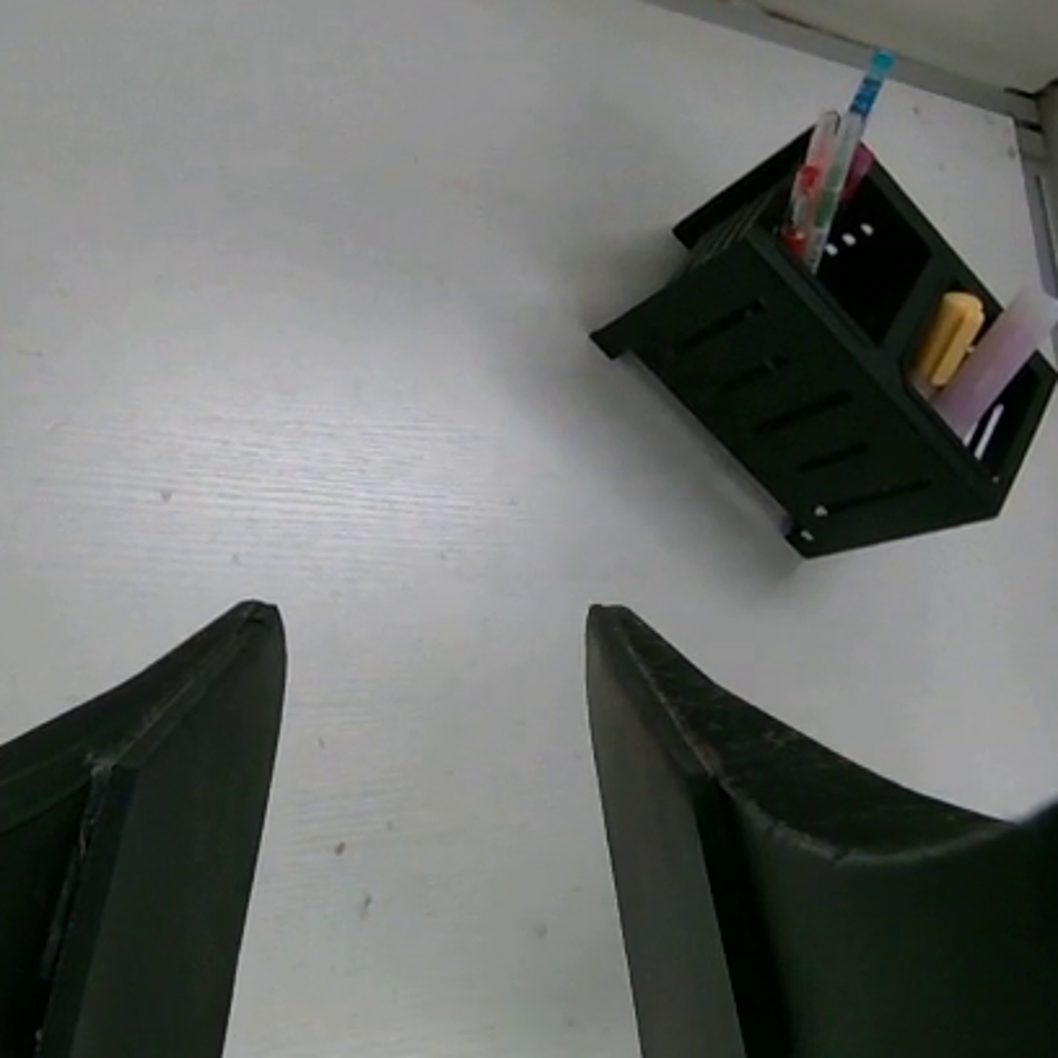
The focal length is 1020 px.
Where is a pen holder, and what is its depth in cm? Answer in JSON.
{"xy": [784, 356], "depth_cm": 48.8}
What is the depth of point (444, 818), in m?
0.471
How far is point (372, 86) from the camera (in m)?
0.532
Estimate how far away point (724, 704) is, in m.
0.100
